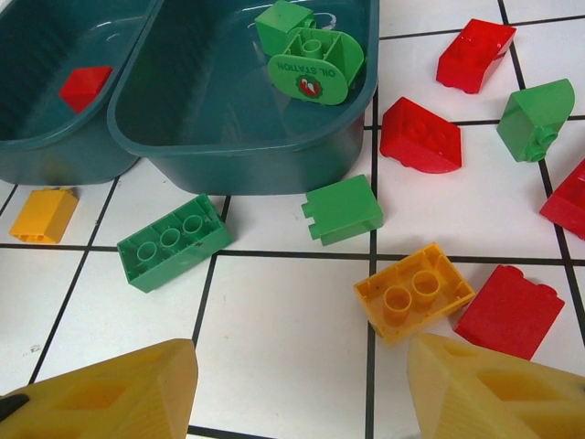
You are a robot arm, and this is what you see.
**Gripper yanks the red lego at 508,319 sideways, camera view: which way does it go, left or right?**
Left

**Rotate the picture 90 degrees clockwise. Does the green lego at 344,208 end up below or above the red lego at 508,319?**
Above

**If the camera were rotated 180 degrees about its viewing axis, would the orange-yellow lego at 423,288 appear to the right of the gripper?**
No

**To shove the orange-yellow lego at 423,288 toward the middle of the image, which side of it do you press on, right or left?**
Right

